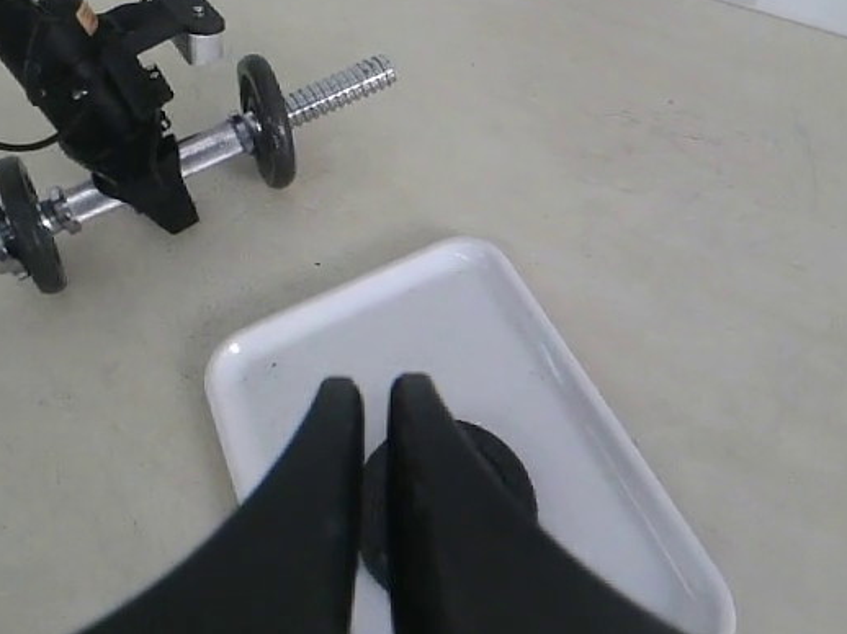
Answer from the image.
Q: What up/down adjustment of the end effector, in its own frame, centers it on the dark disc at column 501, row 458? Report lengths in centimetres.
A: down: 19 centimeters
Q: Which direction and how far sideways to align the fingertips with the black disc at column 257, row 82? Report lengths in centimetres.
A: left: 7 centimeters
Q: Which side would I find the dark disc at column 501, row 458 on relative to my fingers, left or right?
A: right
